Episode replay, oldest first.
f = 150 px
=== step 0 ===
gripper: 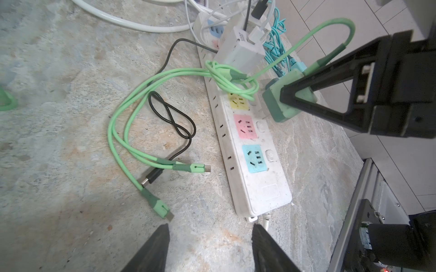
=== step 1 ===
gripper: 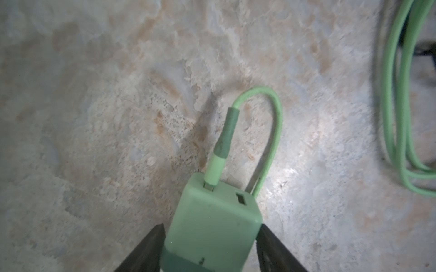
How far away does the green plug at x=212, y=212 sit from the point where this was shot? Approx. 6.9 cm.
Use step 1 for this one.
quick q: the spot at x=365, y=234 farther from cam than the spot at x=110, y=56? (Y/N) Y.
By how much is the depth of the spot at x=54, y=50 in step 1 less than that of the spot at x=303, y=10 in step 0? 43.2 cm.
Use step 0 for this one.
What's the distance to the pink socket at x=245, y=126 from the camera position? Approx. 21.0 cm.
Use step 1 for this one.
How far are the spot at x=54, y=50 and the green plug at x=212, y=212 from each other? Approx. 11.2 cm.
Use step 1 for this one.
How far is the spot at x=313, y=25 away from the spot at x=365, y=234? Approx. 13.8 cm.
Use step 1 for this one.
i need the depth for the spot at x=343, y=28 Approx. 8.5 cm.
